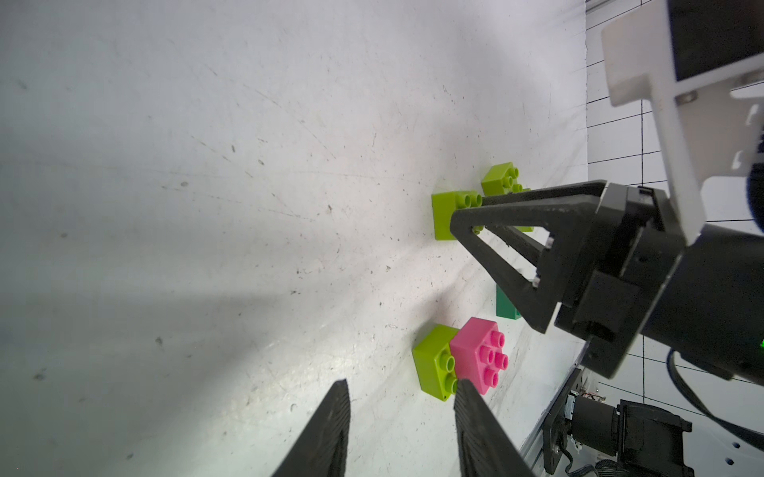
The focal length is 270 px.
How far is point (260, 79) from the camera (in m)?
0.110
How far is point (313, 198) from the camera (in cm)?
12.7
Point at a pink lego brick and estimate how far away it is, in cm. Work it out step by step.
Location: (476, 345)
Endpoints: (455, 335), (505, 369)
Span in the image = sqrt((505 - 455)^2 + (369 - 335)^2) = 60 px
Real span: about 4.0 cm
Distance from the camera = focal length * real span / span in the image = 270 * 4.0 / 60 = 18.0 cm
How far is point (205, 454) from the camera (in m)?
0.097
